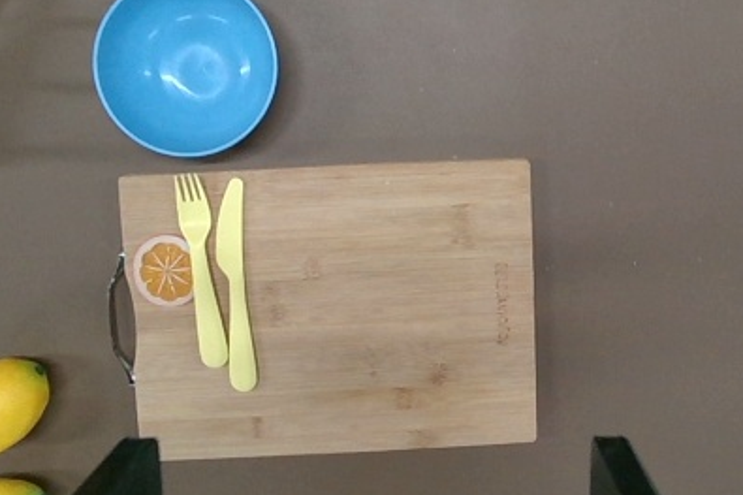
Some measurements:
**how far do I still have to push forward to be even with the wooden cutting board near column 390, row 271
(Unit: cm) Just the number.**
42.2

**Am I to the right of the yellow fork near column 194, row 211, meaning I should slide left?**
Yep

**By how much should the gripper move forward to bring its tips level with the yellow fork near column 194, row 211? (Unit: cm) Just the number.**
41.4

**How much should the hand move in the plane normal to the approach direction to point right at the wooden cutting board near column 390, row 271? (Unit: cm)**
1.7 left / 5.1 down

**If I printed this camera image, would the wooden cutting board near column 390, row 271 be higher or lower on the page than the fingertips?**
Higher

